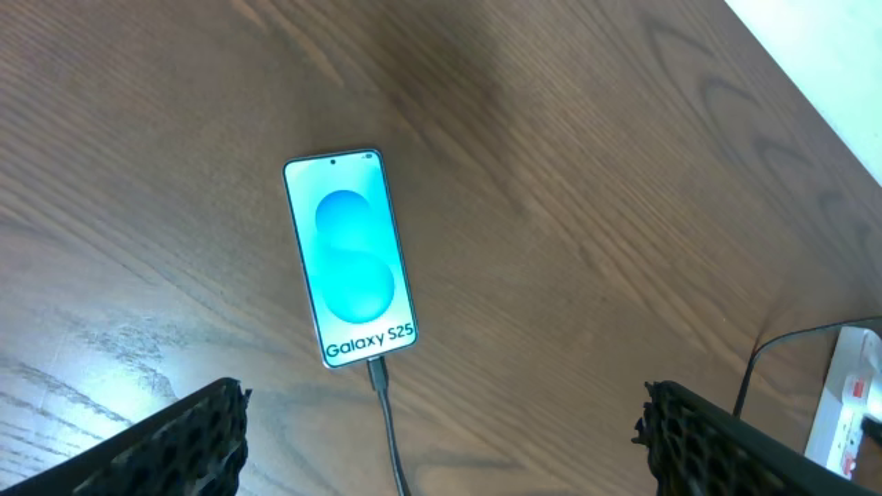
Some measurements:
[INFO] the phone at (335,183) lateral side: left
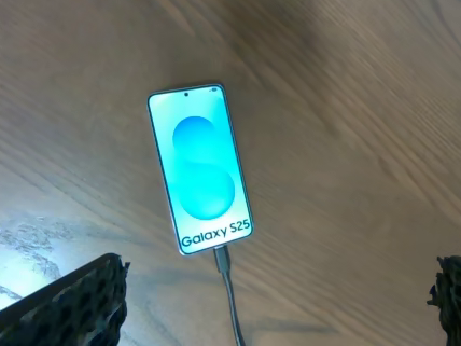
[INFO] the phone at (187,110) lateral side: left
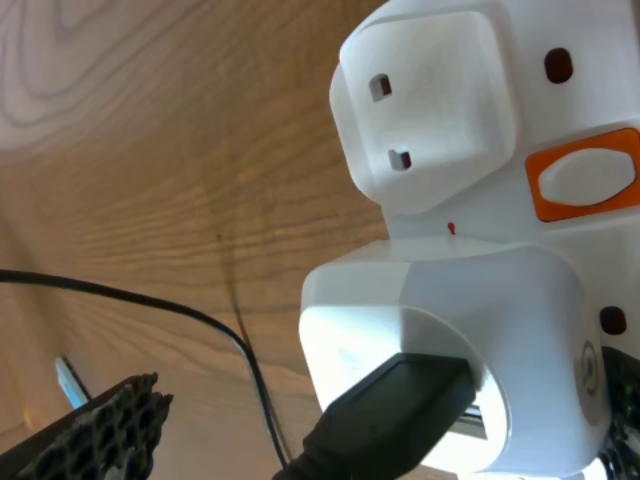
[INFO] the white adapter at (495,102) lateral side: right
